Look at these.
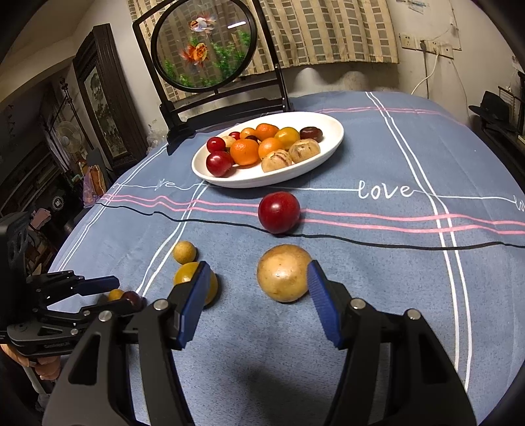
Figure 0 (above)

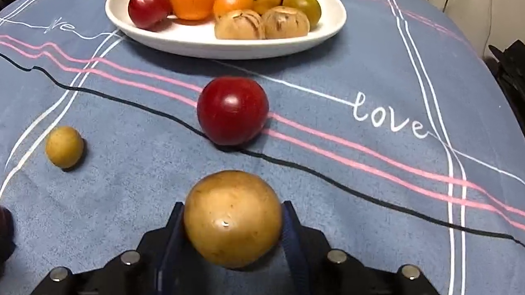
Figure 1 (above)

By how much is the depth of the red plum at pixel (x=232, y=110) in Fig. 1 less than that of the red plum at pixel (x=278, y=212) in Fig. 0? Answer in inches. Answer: 1.9
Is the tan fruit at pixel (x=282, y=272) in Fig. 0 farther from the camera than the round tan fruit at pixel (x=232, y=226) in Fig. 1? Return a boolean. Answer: True
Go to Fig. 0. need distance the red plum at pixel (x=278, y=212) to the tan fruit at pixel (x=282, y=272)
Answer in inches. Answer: 2.5
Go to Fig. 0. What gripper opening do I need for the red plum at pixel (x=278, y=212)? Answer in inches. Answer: 1.6
